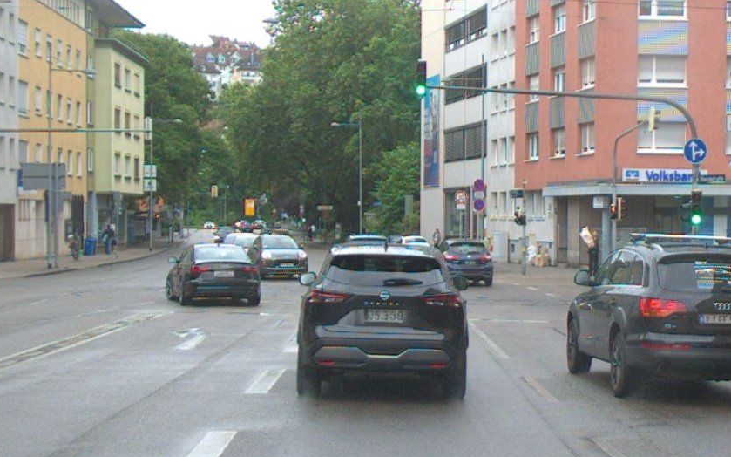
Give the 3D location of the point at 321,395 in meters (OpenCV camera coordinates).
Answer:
(-0.44, 1.64, 14.57)

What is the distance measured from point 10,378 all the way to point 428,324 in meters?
5.52

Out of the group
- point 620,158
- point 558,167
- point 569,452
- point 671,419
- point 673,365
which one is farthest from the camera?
point 558,167

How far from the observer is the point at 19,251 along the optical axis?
73115mm

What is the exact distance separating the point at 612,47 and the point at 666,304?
4655 centimetres

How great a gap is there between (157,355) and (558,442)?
31.7 ft

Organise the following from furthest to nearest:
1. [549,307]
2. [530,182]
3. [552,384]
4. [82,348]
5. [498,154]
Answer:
[498,154] → [530,182] → [549,307] → [82,348] → [552,384]

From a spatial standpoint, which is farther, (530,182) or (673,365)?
(530,182)

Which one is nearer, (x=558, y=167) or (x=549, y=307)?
(x=549, y=307)

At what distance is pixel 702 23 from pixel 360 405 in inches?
1933

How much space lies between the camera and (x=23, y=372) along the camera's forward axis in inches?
694

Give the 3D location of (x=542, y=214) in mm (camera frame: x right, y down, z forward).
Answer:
(8815, -699, 69694)

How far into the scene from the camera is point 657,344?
1476cm

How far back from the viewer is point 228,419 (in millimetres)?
12938

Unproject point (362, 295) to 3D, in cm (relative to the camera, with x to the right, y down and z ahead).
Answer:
(-3, 64, 1412)

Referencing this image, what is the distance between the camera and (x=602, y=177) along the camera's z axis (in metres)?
60.3

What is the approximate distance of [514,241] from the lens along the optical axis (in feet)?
242

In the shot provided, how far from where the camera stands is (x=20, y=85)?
72479mm

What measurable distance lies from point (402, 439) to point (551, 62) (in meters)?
56.0

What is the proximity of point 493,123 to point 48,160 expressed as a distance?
24.5 meters

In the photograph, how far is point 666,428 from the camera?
12.9 m

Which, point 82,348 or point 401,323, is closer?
point 401,323

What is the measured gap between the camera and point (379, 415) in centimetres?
1380
